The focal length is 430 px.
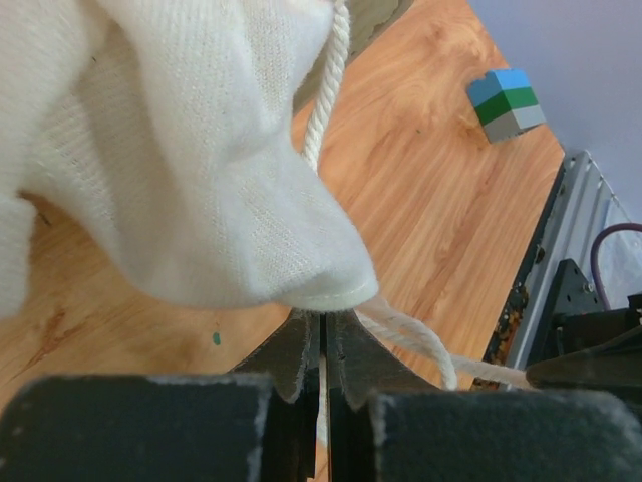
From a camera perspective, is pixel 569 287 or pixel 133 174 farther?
pixel 569 287

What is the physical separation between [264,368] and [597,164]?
0.629 meters

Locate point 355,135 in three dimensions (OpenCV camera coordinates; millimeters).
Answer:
(24, -74, 304)

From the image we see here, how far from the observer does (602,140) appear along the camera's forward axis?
54.5 centimetres

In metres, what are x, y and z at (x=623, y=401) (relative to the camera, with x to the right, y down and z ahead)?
(0.083, 0.044, 0.116)

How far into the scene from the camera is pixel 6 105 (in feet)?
0.194

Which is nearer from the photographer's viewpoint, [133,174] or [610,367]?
[133,174]

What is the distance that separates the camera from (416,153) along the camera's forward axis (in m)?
0.340

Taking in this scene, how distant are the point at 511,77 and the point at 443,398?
444mm

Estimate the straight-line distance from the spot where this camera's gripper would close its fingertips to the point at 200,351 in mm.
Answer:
82

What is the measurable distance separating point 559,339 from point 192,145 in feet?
1.239

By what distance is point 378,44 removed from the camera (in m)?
0.351

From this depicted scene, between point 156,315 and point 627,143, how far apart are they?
588mm

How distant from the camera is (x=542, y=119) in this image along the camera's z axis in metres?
0.425

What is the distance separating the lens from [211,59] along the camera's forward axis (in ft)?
0.213

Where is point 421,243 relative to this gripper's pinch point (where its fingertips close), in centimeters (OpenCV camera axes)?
(7.1, -1.7, 16.3)

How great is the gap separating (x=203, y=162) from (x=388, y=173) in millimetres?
256

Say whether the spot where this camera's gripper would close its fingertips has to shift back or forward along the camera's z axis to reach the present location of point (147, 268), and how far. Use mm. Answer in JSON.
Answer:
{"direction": "back", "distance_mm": 67}

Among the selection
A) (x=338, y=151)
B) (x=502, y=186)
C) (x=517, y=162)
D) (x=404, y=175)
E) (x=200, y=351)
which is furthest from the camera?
(x=517, y=162)

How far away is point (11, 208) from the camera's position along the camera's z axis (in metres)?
0.062

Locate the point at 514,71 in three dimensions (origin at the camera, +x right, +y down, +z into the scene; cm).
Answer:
(18.7, -16.4, 41.6)

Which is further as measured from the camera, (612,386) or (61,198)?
(612,386)

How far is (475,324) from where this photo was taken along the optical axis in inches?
12.65

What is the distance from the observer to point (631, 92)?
49.4 cm

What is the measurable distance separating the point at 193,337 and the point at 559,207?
439 mm

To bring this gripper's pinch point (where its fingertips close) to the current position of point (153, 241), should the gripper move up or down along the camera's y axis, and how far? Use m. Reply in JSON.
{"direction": "up", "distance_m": 0.019}

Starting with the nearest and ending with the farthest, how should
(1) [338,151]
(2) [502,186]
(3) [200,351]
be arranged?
(3) [200,351] < (1) [338,151] < (2) [502,186]
